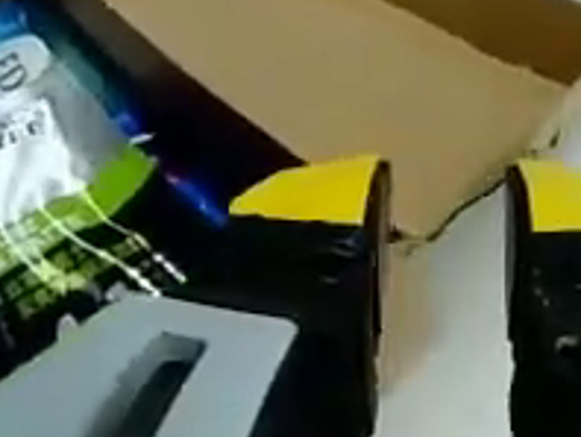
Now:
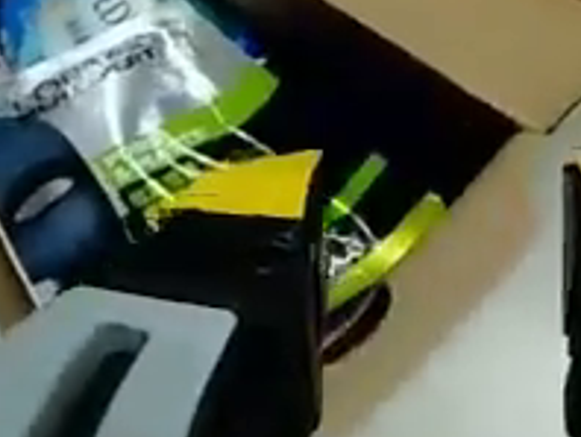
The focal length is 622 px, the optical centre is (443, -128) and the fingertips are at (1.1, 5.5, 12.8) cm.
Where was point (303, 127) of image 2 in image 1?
[179, 216]
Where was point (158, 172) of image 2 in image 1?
[38, 258]
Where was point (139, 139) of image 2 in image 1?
[18, 222]
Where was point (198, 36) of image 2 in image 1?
[80, 110]
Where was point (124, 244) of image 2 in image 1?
out of view
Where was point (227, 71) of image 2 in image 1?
[104, 151]
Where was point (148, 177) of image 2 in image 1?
[28, 263]
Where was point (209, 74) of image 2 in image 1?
[87, 154]
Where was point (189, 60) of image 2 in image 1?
[69, 136]
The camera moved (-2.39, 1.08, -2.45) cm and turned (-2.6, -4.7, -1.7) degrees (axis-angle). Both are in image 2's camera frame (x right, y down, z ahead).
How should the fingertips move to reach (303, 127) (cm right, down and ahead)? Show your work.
Match in image 1: (179, 216)
Lens distortion: too large to triangulate
Estimated depth ≈ 19.4 cm
Right of the camera ≈ -4.7 cm
Down from the camera ≈ 8.6 cm
From the fingertips = (right, down, depth) − fingertips = (-4.7, 8.6, 19.4) − (1.1, 5.5, 12.8) = (-5.8, 3.1, 6.6) cm
Between the fingers? no
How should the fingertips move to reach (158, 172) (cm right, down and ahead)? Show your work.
Match in image 1: (38, 258)
Lens distortion: too large to triangulate
Estimated depth ≈ 17.0 cm
Right of the camera ≈ -9.3 cm
Down from the camera ≈ 9.8 cm
From the fingertips = (right, down, depth) − fingertips = (-9.3, 9.8, 17.0) − (1.1, 5.5, 12.8) = (-10.4, 4.3, 4.2) cm
Between the fingers? no
